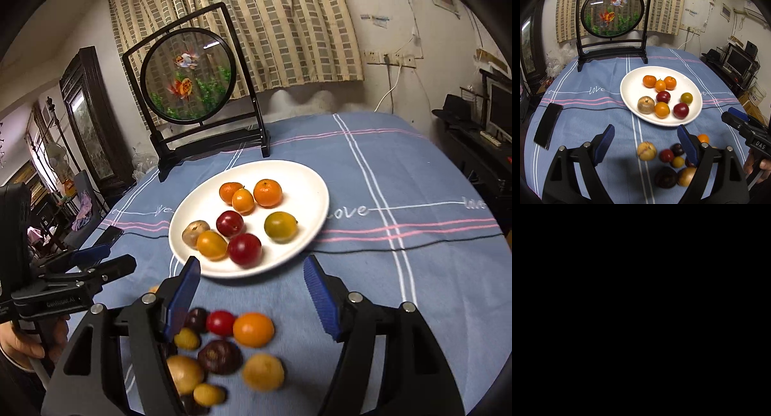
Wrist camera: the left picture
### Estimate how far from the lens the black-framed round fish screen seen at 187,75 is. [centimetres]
43.0 cm.

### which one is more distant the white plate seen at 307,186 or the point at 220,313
The white plate seen at 307,186.

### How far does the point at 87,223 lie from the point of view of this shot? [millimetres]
1456 mm.

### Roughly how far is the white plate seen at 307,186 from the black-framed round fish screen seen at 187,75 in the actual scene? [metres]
0.443 m.

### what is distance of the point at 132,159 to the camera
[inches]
57.5 in.

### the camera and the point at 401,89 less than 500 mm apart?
No.

